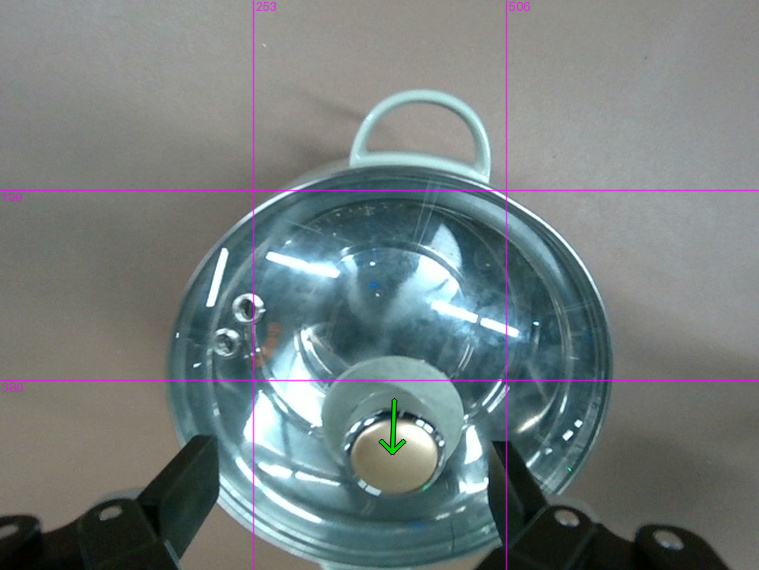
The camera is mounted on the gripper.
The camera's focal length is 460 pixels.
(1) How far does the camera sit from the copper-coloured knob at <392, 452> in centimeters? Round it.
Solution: 19 centimeters
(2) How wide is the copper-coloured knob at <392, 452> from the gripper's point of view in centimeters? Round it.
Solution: 4 centimeters
